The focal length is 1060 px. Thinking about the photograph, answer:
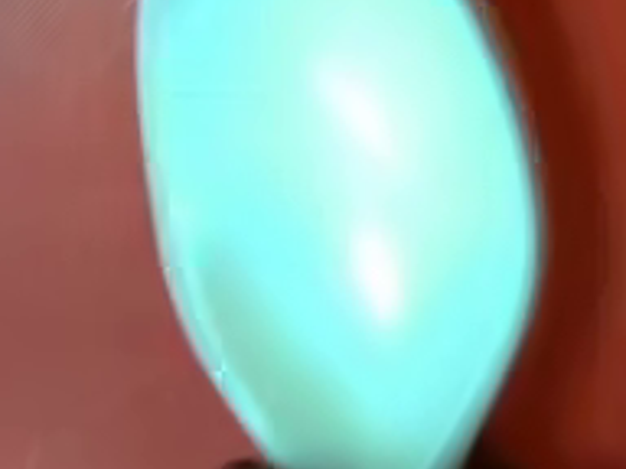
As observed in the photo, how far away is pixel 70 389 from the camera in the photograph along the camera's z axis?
0.111 m

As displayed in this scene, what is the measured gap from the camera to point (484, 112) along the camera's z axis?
0.085 m

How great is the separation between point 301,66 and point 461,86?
0.014 m

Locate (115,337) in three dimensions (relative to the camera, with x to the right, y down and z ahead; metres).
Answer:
(-0.019, 0.010, 0.108)

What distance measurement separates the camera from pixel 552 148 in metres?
0.090

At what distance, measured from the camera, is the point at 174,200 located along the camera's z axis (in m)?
0.096

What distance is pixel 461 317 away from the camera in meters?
0.088

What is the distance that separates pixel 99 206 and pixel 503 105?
0.139ft

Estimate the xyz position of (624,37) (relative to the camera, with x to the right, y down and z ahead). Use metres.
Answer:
(0.026, -0.017, 0.086)

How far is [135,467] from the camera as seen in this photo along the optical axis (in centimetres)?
11.1

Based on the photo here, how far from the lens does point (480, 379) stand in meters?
0.089

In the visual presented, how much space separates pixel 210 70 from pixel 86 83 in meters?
0.016

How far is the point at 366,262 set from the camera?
9.0cm

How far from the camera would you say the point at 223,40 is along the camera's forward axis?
0.091m

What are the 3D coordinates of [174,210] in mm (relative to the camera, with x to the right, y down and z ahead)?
(-12, -2, 96)

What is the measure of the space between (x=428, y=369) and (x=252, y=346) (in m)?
0.016
